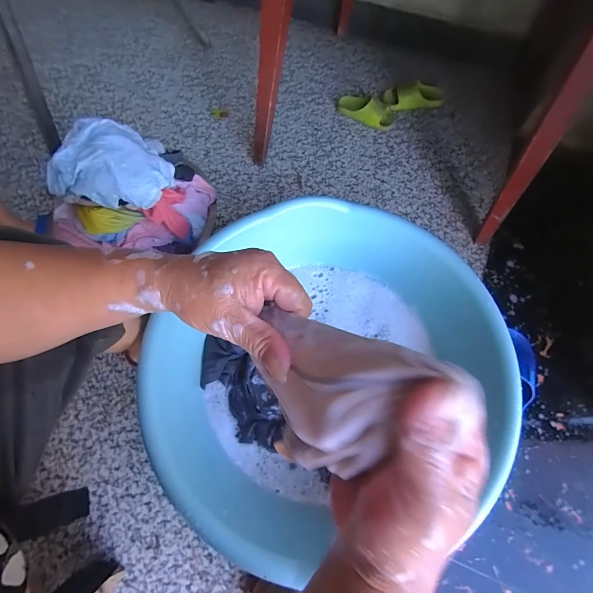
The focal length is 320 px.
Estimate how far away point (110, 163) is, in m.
0.521
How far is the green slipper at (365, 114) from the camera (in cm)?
94.3
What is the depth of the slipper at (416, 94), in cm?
95.6
